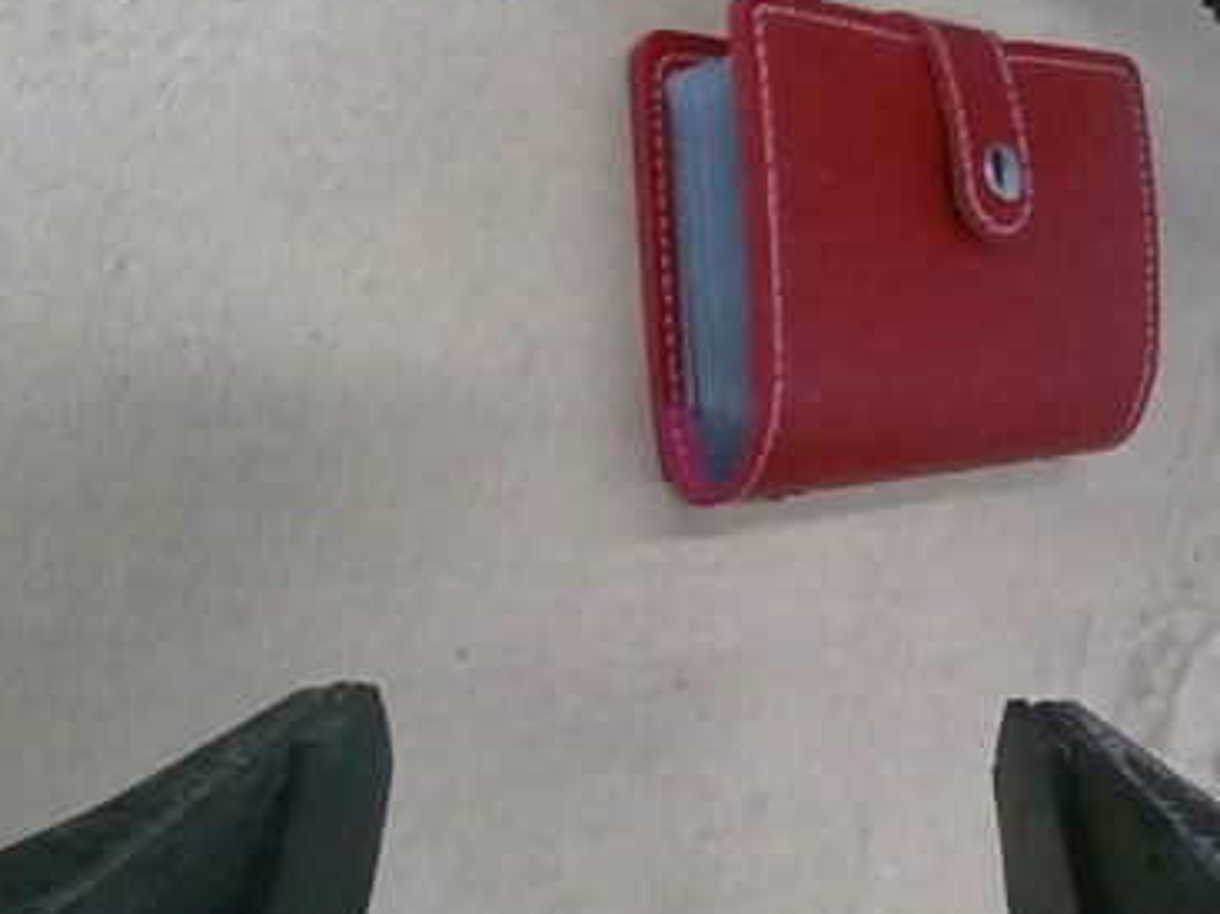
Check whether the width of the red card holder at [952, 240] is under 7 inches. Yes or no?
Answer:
yes
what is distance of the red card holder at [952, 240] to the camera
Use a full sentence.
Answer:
The red card holder at [952, 240] lies at roughly 23.2 centimeters from the camera.
